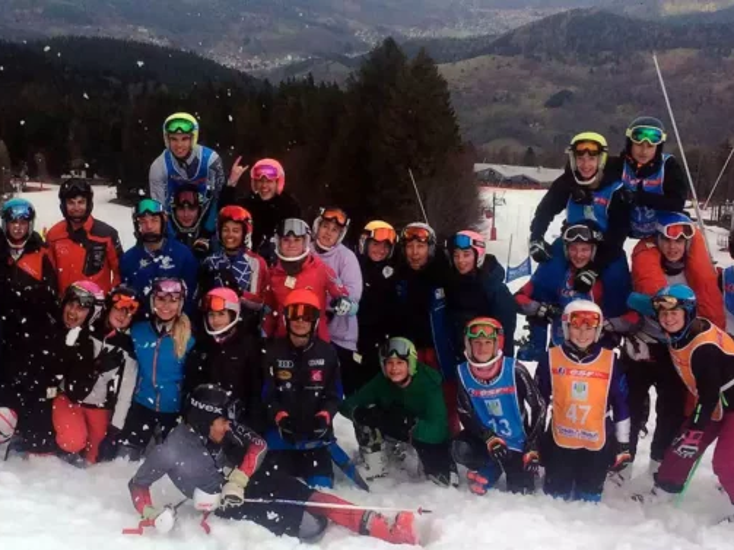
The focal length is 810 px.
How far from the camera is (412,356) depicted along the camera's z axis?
6.37 metres

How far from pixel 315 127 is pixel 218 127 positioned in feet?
60.5

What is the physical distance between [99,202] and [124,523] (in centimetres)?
6159

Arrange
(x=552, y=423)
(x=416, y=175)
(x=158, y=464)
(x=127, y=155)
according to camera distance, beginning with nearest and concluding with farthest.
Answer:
(x=158, y=464) → (x=552, y=423) → (x=416, y=175) → (x=127, y=155)

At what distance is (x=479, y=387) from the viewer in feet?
20.5

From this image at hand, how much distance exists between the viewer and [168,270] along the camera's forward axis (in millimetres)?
6802

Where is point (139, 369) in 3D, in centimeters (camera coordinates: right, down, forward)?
(-178, 75, 614)

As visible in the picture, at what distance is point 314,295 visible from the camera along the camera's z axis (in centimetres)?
629

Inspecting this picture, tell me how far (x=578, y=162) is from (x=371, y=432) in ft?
9.22

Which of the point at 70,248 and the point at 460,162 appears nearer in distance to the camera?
the point at 70,248

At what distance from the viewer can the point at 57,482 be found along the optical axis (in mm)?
5567

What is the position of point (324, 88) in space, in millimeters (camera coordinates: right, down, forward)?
(-3067, -13150, 57057)

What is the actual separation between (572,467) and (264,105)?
6040cm

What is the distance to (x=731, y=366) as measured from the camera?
6184 mm

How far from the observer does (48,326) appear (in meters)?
6.04

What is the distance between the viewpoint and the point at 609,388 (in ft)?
20.6

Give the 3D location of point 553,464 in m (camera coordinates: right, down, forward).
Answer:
(1.36, 1.42, 6.32)

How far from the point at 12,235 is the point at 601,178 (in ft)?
16.3

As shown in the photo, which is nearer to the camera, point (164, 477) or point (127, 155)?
point (164, 477)

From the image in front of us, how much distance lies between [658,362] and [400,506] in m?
2.33

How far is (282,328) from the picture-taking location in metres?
6.21

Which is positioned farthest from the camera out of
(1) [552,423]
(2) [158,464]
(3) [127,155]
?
(3) [127,155]

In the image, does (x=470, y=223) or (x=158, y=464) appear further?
(x=470, y=223)
